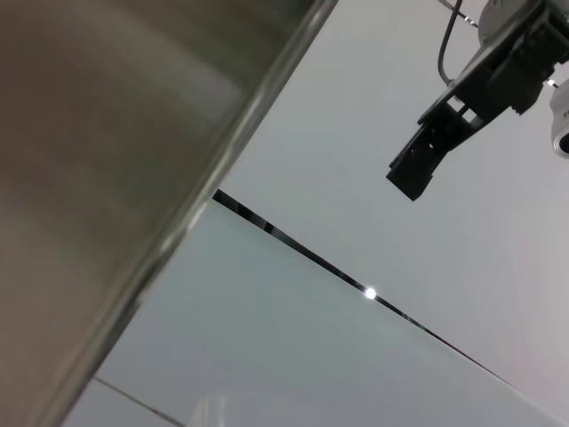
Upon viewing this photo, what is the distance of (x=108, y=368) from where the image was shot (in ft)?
1.761

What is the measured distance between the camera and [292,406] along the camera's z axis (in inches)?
24.41

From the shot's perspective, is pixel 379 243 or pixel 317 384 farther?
pixel 379 243

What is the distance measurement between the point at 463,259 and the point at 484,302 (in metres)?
0.082

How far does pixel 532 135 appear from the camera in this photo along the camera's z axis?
27.72 inches

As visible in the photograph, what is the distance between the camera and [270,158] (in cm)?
79.4

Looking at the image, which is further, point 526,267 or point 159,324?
point 526,267

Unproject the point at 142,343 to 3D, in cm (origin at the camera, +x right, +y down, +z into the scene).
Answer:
(-15.8, 13.8, 57.9)

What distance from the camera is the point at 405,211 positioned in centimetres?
78.5

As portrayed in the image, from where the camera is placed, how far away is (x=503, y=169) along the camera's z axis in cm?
73.1

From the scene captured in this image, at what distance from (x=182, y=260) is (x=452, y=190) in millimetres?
385

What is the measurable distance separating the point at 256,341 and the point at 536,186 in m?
0.426

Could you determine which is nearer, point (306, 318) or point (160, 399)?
point (160, 399)

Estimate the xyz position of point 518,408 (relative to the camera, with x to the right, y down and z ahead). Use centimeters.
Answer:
(35.2, 29.9, 83.8)

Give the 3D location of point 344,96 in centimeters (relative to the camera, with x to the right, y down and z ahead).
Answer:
(7.3, -16.1, 73.2)

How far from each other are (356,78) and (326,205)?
19.3 centimetres

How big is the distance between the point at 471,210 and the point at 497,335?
8.63 inches

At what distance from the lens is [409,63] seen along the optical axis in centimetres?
69.6

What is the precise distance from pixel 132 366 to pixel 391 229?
0.420 m

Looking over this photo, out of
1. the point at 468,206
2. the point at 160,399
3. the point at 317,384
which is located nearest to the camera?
the point at 160,399

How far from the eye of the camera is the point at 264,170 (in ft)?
2.639

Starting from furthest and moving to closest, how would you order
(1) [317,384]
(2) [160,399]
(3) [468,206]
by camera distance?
(3) [468,206] > (1) [317,384] > (2) [160,399]

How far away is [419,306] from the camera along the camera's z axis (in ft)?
2.789
